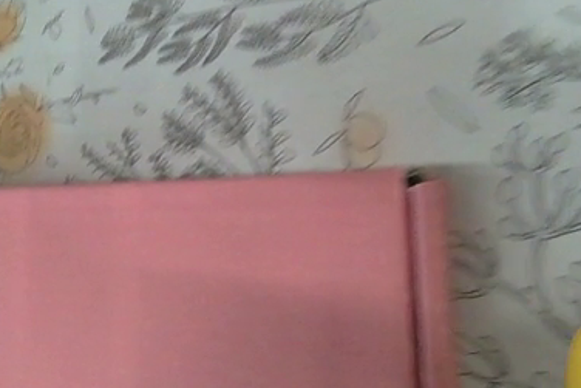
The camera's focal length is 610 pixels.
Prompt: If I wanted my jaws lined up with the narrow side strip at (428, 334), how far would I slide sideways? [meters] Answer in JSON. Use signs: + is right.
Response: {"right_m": 0.033}

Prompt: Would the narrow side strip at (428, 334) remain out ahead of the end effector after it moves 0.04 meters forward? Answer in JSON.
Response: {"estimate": false}

